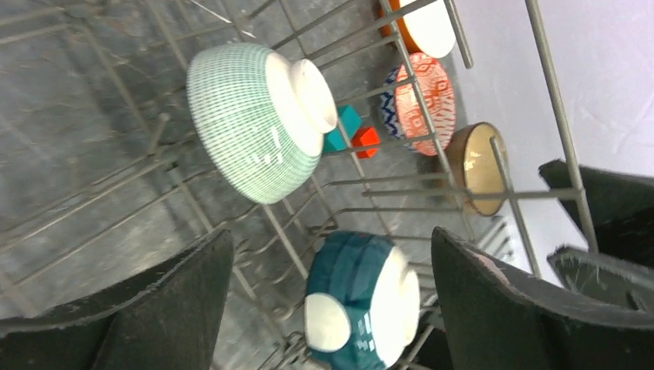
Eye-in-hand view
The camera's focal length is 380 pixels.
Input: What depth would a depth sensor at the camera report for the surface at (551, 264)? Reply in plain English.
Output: The photo places the surface at (551, 264) at a depth of 0.178 m.
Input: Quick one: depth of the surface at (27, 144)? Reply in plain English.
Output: The surface at (27, 144) is at a depth of 0.238 m.
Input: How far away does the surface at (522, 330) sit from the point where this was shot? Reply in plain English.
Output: In camera coordinates, the surface at (522, 330) has a depth of 0.075 m.
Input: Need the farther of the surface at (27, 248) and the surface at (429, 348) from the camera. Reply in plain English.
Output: Measured from the camera, the farther of the surface at (27, 248) and the surface at (429, 348) is the surface at (429, 348).
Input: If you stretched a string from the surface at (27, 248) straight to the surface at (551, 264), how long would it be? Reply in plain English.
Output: The 3D distance between the surface at (27, 248) and the surface at (551, 264) comes to 0.302 m.
